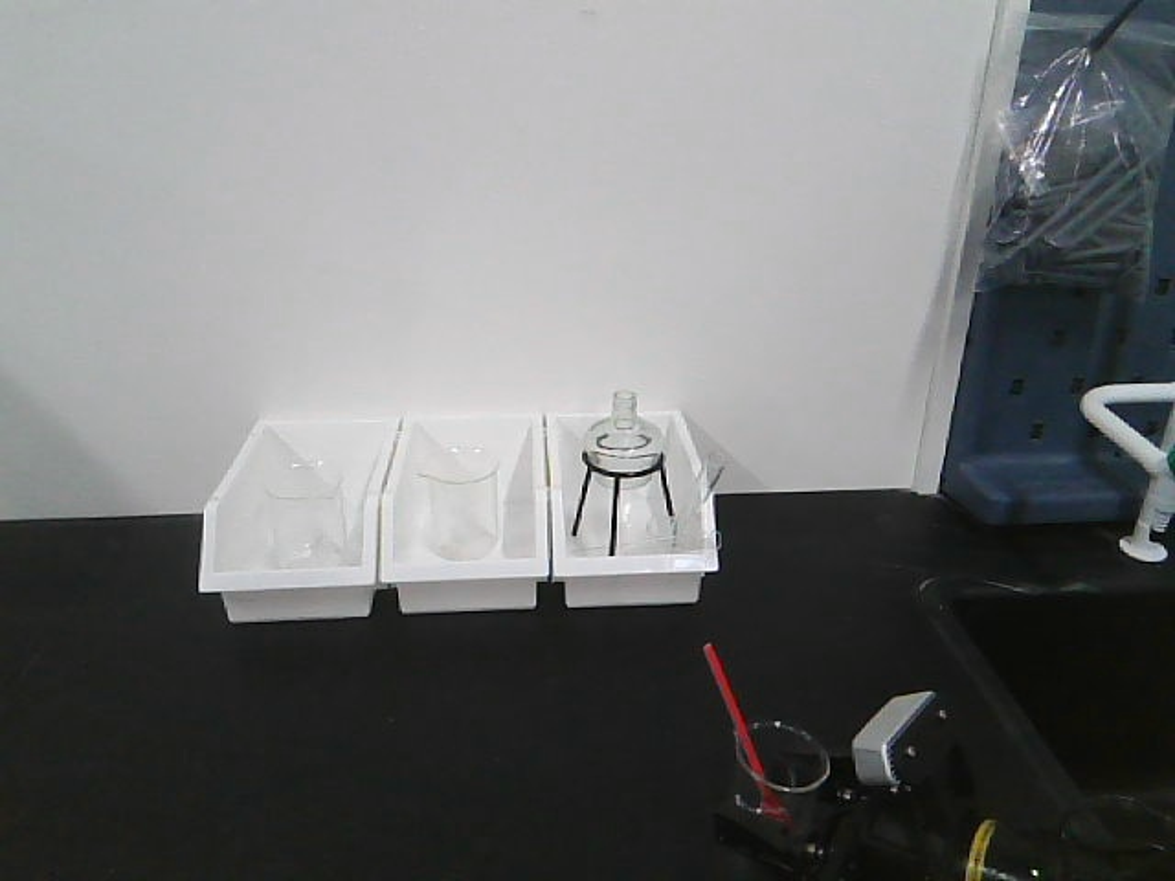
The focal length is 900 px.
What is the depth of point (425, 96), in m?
0.877
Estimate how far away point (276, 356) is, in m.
0.971
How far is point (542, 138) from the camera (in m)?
0.897
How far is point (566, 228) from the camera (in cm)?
93.8
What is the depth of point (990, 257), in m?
0.900
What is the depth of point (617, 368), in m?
1.001
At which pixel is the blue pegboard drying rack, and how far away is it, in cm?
(1025, 450), 106.0 cm
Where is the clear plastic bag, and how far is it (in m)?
(1074, 193), 0.877 m
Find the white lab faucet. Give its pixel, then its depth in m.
(1142, 546), 0.945 m
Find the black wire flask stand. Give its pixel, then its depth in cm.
(614, 500), 103.7 cm
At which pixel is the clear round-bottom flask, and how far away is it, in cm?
(625, 452), 89.5 cm
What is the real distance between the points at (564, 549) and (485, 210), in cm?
35.8
